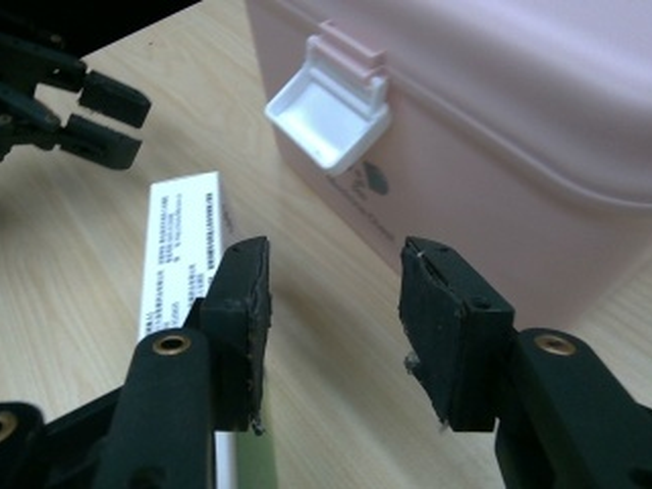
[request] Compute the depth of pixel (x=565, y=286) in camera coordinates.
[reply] 154 millimetres.
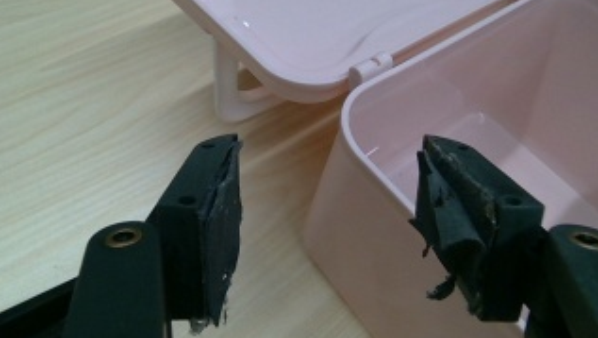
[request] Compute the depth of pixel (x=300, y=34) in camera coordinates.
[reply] 231 millimetres.
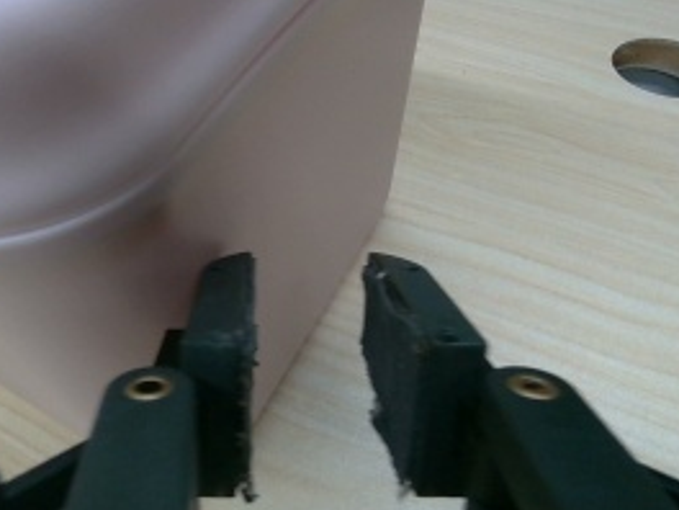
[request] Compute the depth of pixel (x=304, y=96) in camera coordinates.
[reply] 100 millimetres.
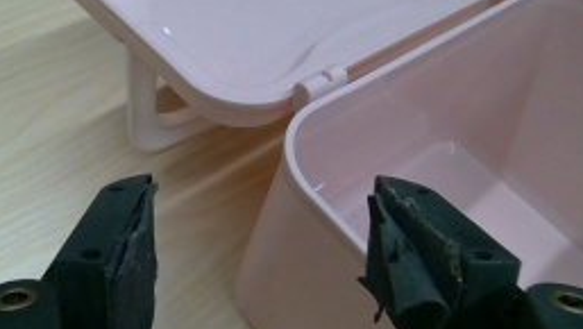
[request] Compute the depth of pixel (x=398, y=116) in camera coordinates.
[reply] 260 millimetres.
